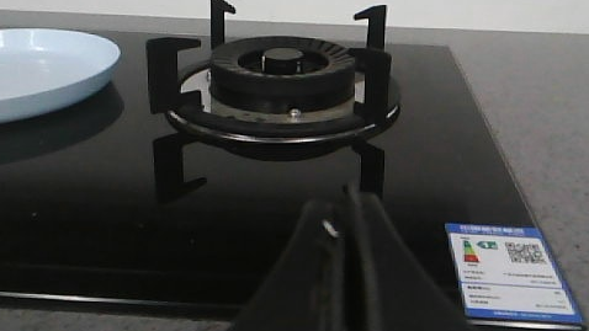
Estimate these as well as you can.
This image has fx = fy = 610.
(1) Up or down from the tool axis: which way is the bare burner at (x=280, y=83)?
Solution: Down
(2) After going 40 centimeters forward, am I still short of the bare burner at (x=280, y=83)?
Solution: Nope
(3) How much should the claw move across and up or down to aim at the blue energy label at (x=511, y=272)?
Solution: Right by 7.5 centimeters, then down by 10.3 centimeters
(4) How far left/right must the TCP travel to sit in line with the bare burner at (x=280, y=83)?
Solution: Left by 4.0 centimeters
